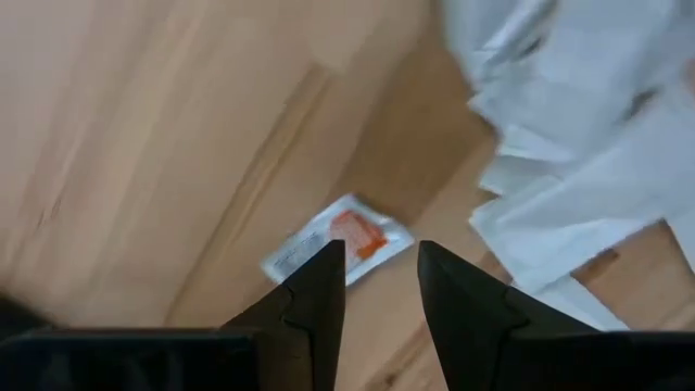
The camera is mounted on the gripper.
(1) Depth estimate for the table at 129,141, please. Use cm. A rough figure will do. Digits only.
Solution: 14
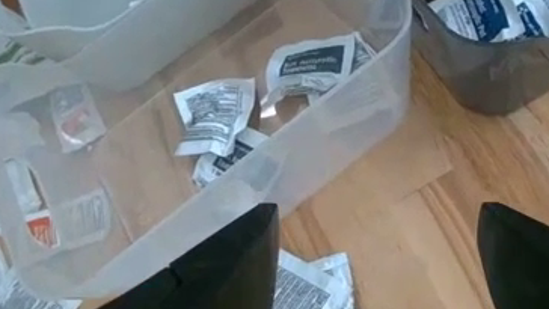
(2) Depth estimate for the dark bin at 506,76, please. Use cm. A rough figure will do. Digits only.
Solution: 20
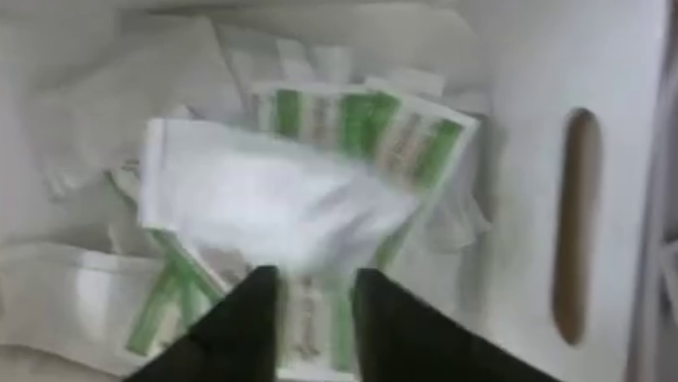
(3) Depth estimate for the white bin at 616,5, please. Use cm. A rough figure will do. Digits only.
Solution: 11
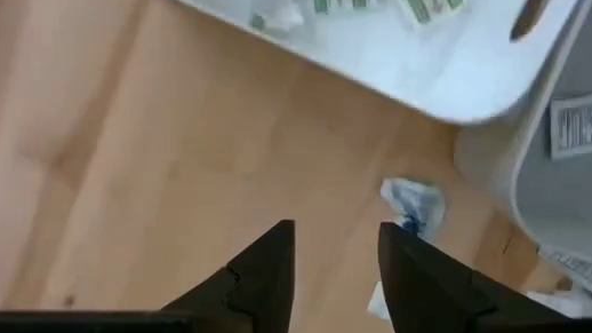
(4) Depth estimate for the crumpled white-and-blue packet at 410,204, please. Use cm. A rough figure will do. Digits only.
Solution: 21
